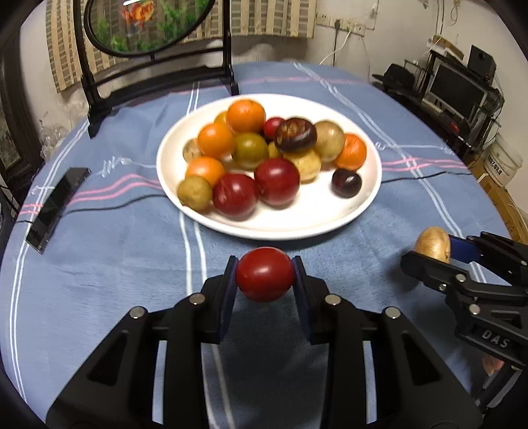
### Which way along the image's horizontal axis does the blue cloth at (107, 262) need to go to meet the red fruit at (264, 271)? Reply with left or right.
right

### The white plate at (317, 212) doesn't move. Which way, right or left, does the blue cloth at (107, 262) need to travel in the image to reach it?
right

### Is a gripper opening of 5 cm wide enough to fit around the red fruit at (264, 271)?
yes

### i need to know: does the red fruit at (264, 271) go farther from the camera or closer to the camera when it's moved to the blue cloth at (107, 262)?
farther

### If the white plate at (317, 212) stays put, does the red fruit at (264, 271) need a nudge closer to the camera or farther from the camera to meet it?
farther

